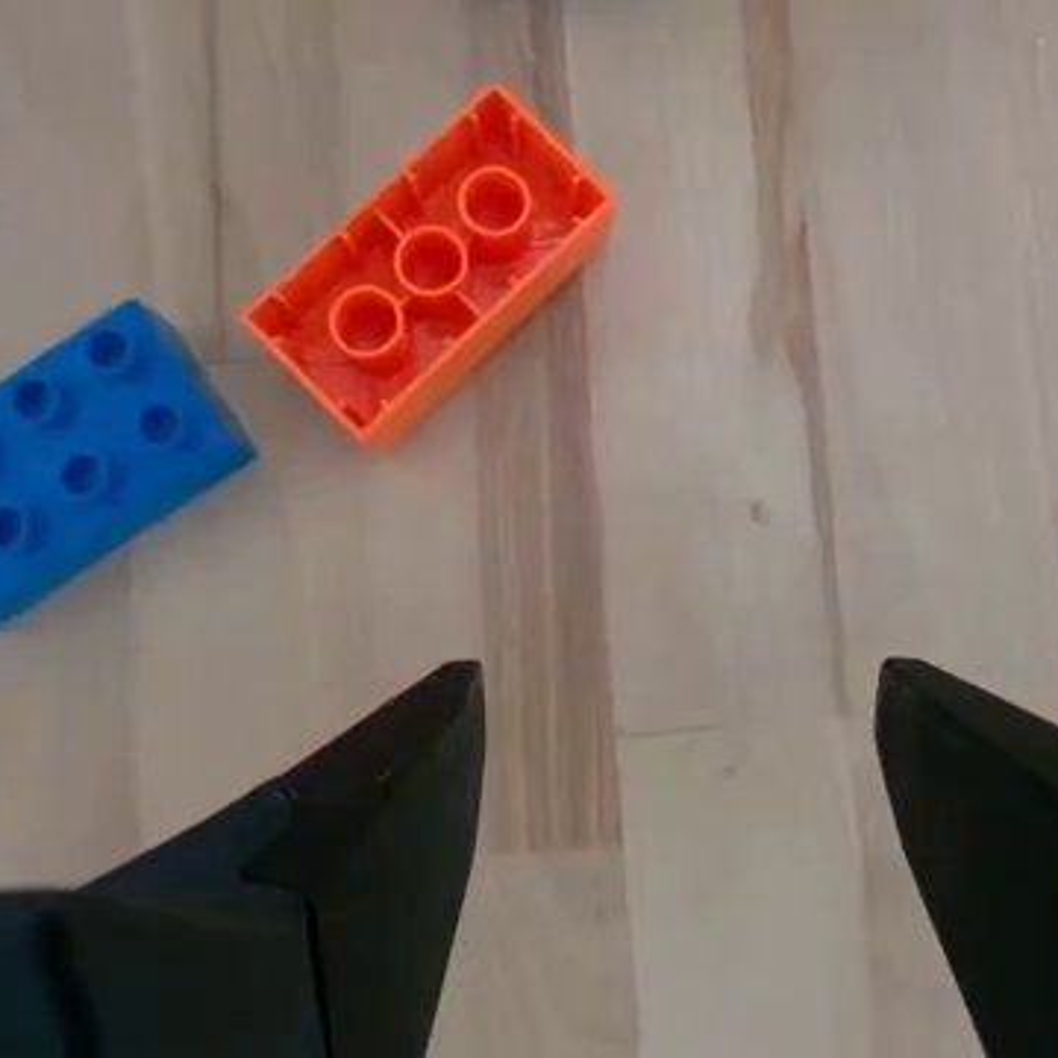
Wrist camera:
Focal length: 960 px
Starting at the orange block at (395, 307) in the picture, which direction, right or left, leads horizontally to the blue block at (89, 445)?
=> Left.
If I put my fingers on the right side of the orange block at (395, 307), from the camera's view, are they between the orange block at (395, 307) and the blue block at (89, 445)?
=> No.
